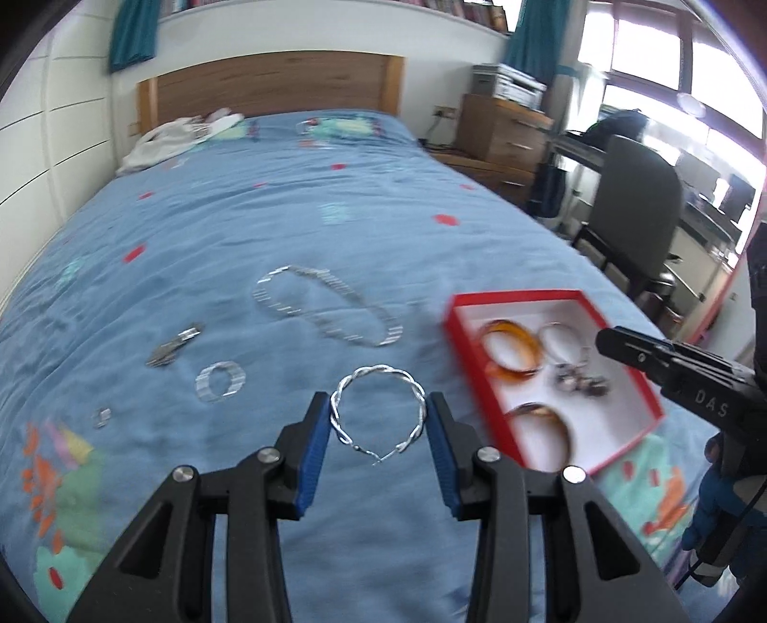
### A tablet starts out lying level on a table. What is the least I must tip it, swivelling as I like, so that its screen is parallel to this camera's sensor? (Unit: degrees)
48

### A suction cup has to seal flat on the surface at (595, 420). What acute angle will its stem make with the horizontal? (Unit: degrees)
88

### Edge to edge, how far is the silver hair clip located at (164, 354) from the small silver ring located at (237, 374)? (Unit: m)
0.037

